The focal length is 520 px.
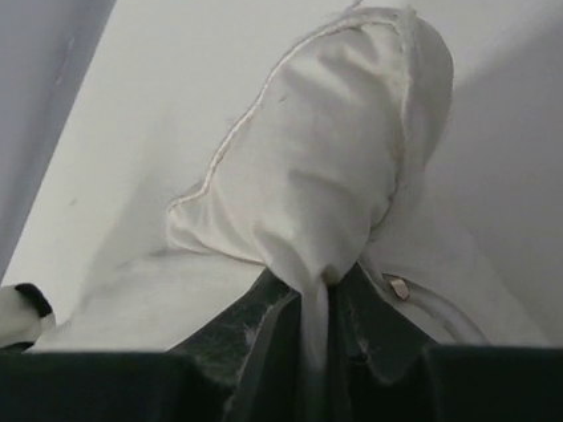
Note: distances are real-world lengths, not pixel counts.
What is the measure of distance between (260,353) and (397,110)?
0.091 meters

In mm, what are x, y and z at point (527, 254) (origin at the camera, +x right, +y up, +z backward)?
(126, -23, -254)

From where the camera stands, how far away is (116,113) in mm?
524

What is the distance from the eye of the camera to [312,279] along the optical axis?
121 mm

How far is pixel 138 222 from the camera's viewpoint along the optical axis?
20.27 inches

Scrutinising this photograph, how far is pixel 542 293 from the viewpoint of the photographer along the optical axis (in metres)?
0.250

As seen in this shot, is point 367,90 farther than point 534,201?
No

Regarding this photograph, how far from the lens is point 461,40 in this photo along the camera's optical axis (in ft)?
0.860

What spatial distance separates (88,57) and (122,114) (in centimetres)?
11.1

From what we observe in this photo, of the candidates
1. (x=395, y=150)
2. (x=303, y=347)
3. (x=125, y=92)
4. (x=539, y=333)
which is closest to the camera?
(x=303, y=347)

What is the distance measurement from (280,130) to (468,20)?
15.9 cm

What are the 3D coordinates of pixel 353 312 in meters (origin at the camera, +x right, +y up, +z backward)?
(0.014, -0.020, -0.098)

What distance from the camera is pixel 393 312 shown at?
0.098 metres

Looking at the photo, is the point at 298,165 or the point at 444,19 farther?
the point at 444,19

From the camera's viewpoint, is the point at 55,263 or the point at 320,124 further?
the point at 55,263

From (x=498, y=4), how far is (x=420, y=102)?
13.9 cm

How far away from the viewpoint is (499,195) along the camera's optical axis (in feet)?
0.851

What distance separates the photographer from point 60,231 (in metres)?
0.660

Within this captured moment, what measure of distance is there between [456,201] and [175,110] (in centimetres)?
26.4

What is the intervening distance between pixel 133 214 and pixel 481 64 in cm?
36.8

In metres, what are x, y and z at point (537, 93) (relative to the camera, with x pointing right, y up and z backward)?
(0.123, 0.056, -0.239)

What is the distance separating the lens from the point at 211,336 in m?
0.088

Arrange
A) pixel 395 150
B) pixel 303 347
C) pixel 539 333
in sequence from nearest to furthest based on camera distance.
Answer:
pixel 303 347 → pixel 395 150 → pixel 539 333
